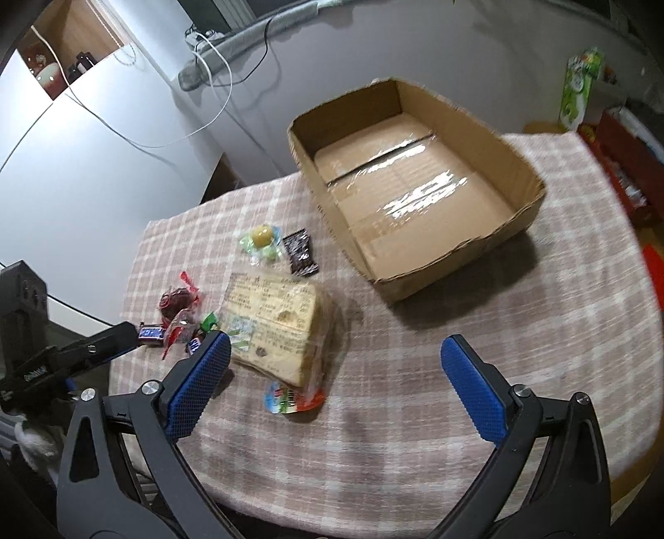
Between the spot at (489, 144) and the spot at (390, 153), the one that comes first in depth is the spot at (489, 144).
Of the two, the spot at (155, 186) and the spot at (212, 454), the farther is the spot at (155, 186).
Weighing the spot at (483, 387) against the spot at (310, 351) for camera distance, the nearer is the spot at (483, 387).
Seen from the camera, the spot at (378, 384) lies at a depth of 183 millimeters.
